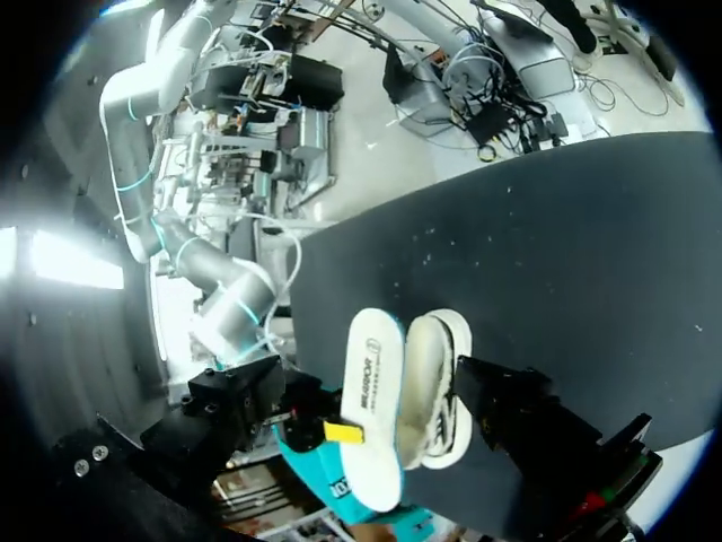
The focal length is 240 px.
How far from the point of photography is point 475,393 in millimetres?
78

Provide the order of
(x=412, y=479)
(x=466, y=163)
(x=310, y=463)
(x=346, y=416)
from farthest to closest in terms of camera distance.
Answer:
(x=466, y=163)
(x=310, y=463)
(x=412, y=479)
(x=346, y=416)

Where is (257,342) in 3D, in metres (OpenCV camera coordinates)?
(-0.191, 0.113, 0.373)

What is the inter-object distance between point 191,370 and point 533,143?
601.7 cm

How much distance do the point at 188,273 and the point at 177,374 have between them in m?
5.374

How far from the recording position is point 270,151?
2.038m

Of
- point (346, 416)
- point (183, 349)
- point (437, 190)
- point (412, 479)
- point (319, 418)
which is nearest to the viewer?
point (346, 416)

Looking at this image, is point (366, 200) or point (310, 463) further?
point (366, 200)

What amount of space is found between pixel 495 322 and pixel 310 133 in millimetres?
1971

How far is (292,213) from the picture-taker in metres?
2.447

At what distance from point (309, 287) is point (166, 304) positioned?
5.037 meters

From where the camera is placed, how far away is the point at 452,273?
302 millimetres

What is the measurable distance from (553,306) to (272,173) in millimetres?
2495

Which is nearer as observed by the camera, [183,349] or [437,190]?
[437,190]

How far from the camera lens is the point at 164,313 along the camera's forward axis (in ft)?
11.729

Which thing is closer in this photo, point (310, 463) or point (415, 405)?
point (415, 405)

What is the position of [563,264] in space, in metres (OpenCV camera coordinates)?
(0.206, -0.014, 0.189)

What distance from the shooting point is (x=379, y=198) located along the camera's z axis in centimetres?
141.2

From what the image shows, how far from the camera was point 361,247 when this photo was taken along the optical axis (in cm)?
44.5

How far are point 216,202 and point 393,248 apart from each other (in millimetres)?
4027

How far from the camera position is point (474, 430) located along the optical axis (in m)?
0.279

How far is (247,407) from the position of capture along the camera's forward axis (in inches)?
2.65

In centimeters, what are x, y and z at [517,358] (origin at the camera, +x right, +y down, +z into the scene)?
(18.0, 9.7, 23.6)
